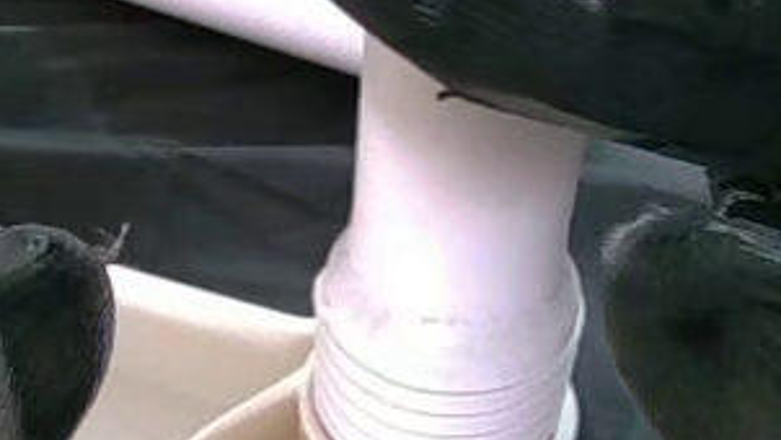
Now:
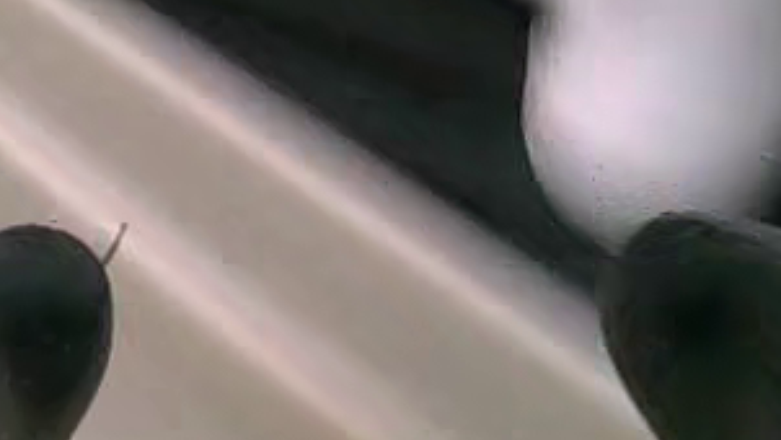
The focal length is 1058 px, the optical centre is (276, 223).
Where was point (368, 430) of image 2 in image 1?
out of view
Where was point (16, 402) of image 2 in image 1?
on the gripper
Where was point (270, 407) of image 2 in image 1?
out of view
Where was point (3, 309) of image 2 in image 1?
on the gripper
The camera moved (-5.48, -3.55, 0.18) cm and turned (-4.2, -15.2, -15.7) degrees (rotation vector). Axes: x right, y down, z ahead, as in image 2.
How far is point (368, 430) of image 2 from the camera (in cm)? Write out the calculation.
Same point in image 1: out of view, so can't triangulate
Depth by eye ≈ 24.9 cm
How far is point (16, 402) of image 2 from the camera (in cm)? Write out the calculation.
Same point in image 1: it moves with the camera, so can't triangulate
Depth by eye ≈ 8.2 cm
